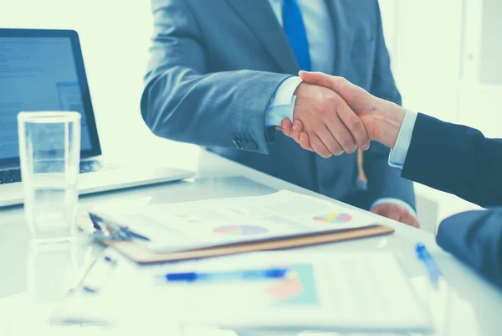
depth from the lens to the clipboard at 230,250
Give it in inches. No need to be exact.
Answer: 31 in
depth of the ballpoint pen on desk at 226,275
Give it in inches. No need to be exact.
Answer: 29 in
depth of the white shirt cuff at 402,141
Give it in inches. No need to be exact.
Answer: 44 in
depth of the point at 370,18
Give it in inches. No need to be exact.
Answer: 60 in
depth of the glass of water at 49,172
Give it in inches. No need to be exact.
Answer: 34 in
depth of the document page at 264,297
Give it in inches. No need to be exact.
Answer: 27 in
